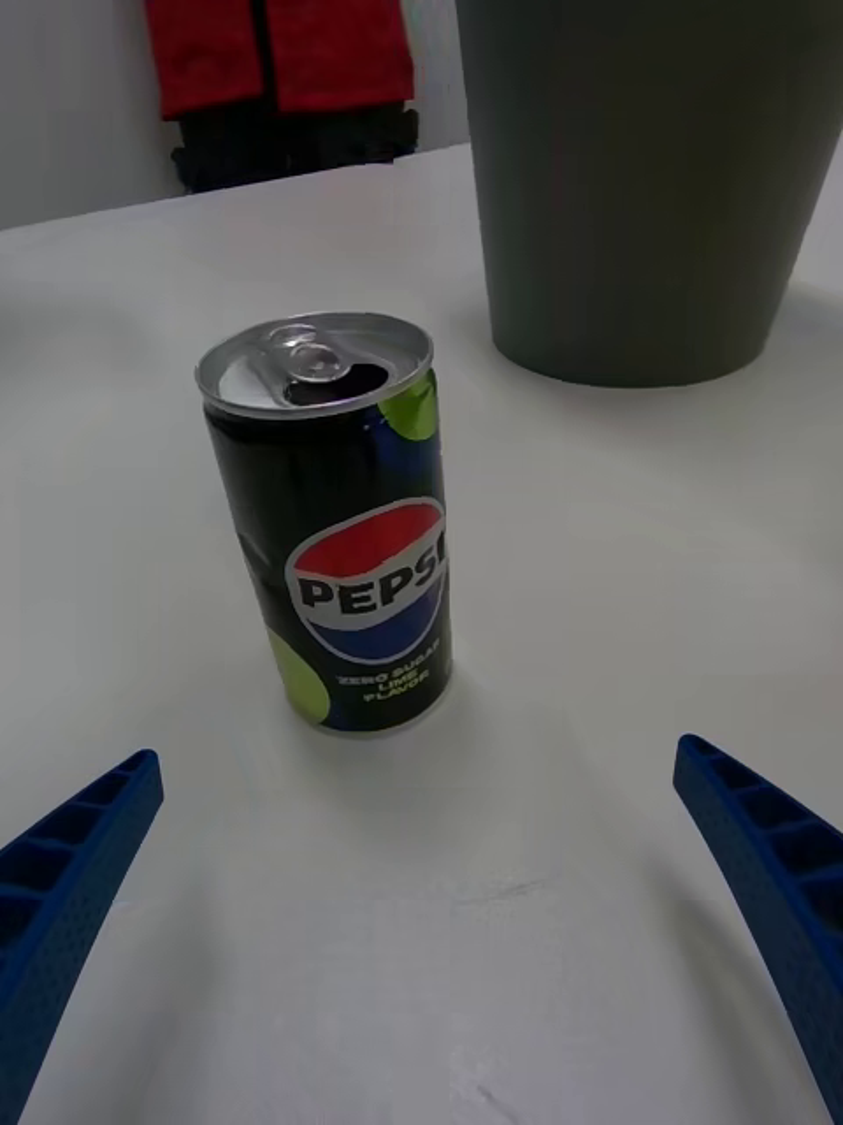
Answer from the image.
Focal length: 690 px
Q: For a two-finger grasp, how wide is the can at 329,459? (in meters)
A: Maybe 0.048 m.
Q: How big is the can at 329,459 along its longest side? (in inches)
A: I'd guess 4.3 in.
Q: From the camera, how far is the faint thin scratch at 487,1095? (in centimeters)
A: It's roughly 12.7 cm from the lens.
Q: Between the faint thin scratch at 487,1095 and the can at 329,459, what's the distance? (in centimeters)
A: The distance is about 12.4 cm.
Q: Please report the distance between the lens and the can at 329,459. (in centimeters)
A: Its depth is about 13.8 cm.
